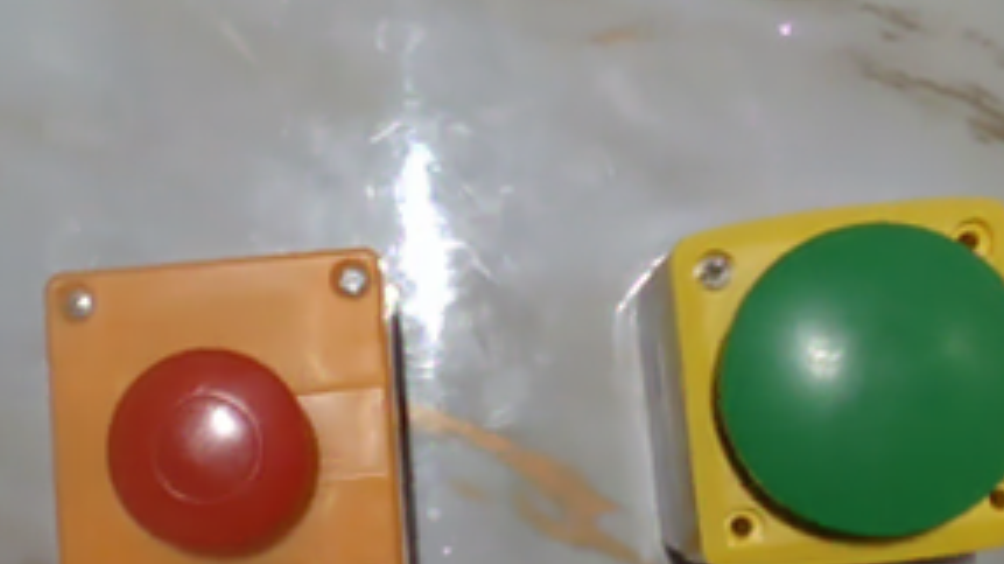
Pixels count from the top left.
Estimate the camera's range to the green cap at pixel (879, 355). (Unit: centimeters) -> It's about 30 cm away.
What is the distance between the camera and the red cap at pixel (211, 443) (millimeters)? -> Depth: 307 mm.
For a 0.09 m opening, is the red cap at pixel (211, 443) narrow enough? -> yes
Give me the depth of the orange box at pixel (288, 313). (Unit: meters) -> Maybe 0.33 m.
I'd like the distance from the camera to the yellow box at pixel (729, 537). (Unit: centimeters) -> That's 33 cm.
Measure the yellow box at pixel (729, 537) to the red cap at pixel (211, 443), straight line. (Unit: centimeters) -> roughly 11 cm
